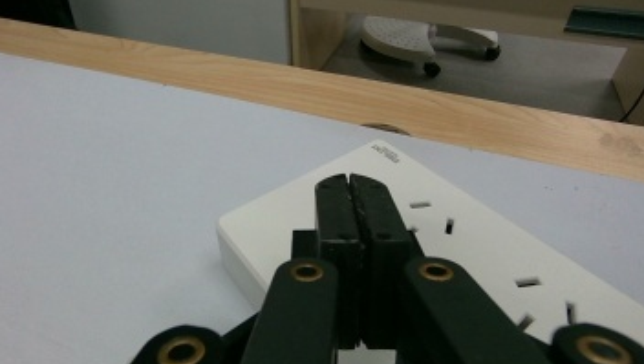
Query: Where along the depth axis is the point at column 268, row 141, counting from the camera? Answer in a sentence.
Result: The point at column 268, row 141 appears at a camera distance of 22.1 cm.
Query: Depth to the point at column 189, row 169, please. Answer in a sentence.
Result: The distance between the camera and the point at column 189, row 169 comes out to 20.2 cm.
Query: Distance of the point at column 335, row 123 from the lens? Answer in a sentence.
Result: The camera is separated from the point at column 335, row 123 by 23.5 cm.
